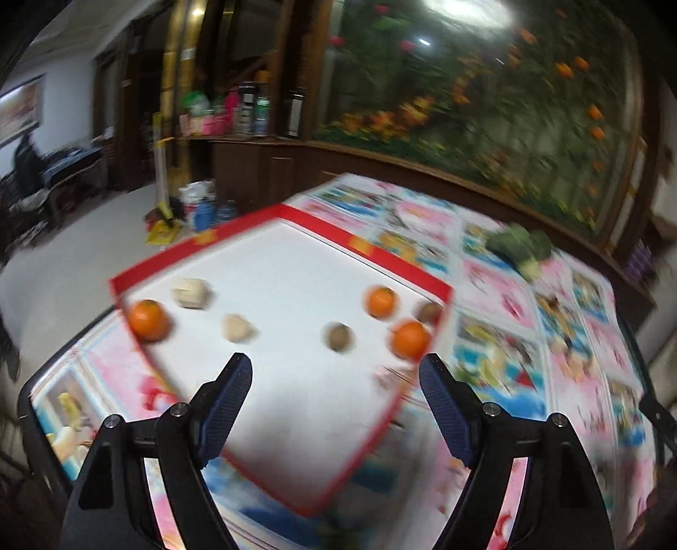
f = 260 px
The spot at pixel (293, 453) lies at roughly 13.6cm from the camera.
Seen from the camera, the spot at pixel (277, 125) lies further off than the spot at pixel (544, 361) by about 105.5cm.
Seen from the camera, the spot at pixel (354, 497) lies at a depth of 12.1cm.
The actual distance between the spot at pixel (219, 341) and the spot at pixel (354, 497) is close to 15.0cm.
